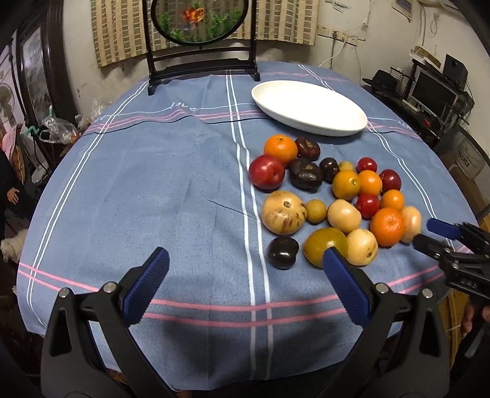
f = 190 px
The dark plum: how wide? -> 2.6 cm
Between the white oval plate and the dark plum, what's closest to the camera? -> the dark plum
